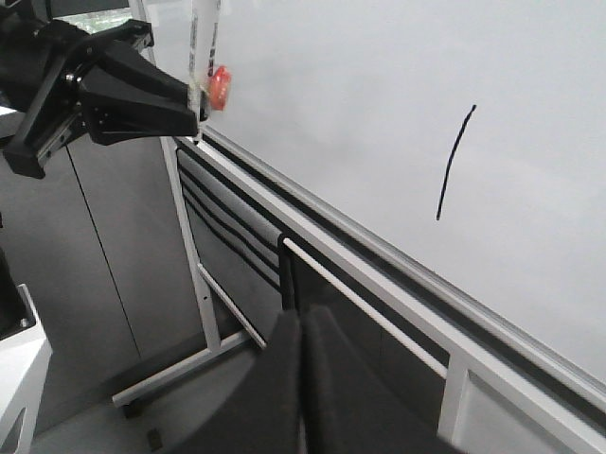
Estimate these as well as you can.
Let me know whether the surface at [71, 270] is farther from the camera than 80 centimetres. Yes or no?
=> Yes.
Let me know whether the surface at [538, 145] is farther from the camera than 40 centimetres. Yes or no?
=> No.
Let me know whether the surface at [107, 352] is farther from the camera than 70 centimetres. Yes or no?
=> Yes.
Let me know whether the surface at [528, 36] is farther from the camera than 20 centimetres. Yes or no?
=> Yes.
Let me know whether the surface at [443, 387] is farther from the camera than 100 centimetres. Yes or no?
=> No.
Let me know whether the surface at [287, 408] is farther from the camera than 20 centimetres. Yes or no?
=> No.
